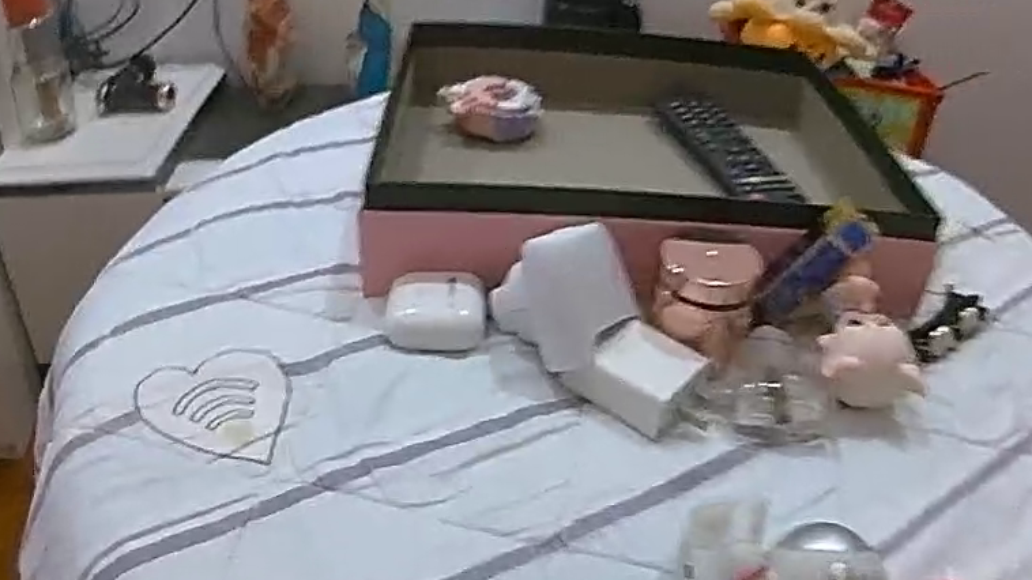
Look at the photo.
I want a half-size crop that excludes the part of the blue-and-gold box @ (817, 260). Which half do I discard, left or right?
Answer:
right
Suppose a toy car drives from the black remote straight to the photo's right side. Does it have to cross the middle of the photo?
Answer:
no
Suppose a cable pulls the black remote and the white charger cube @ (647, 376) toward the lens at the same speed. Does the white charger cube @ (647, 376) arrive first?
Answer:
yes
